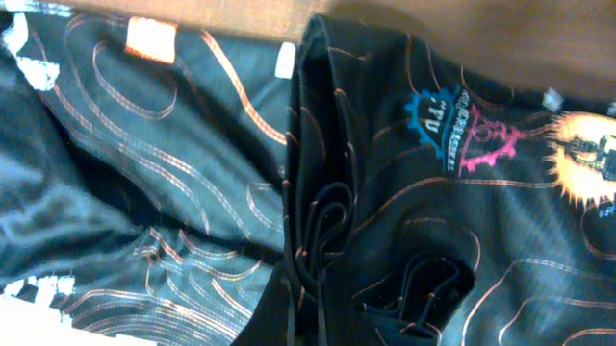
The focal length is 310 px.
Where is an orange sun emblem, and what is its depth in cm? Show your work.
Location: (582, 134)
Opposite edges: (580, 112), (580, 202)
Span in the image = 202 - 112 = 90 px
True span ≈ 4.0 cm
Depth = focal length × true span / span in the image = 310 × 4.0 / 90 = 13.8 cm
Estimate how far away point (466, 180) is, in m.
0.145
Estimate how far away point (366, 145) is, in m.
0.136
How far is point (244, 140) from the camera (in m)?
0.154
